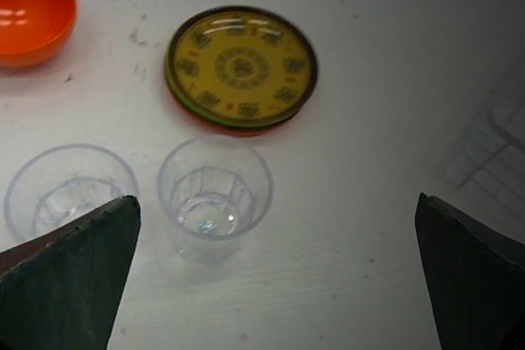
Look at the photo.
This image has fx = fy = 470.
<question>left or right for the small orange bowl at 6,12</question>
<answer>left</answer>
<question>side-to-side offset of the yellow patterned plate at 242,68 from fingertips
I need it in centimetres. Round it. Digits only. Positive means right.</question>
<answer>-5</answer>
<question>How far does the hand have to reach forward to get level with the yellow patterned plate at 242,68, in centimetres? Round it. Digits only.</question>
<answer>30</answer>
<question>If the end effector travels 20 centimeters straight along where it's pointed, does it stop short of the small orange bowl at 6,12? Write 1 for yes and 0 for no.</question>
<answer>1</answer>
